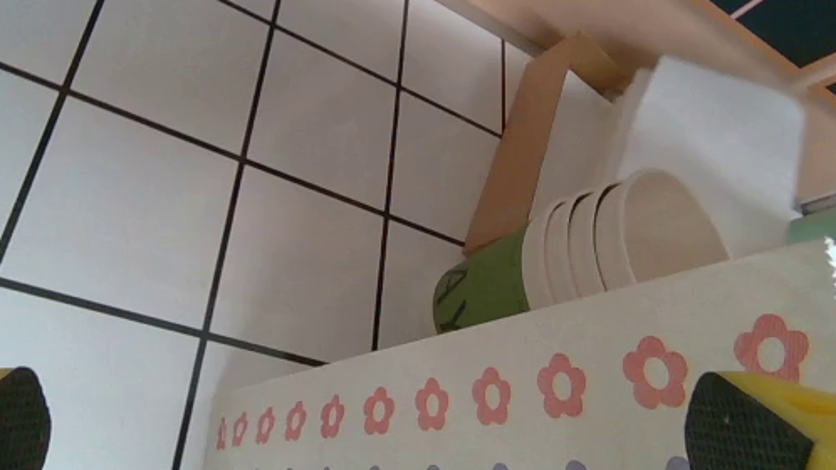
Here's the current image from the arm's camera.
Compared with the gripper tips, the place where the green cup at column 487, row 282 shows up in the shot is higher.
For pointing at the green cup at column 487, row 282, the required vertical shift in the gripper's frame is down.
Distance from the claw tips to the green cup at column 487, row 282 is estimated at 270 mm.
